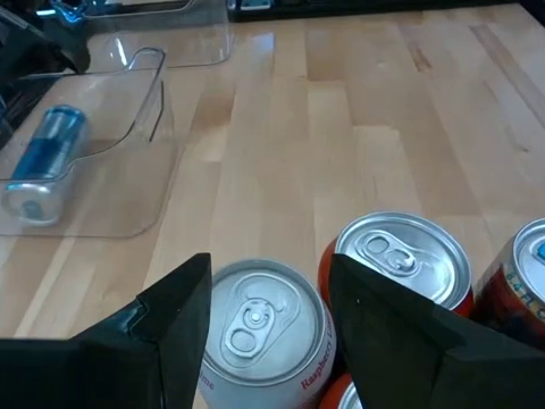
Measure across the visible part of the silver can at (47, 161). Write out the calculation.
Actual span ≈ 13.2 cm
Edge pixels: (25, 224), (67, 105)
Apparent span = √((67 - 25)² + (224 - 105)²) = 126 px
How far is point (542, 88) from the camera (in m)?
0.425
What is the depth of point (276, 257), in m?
0.313
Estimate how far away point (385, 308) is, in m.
0.071
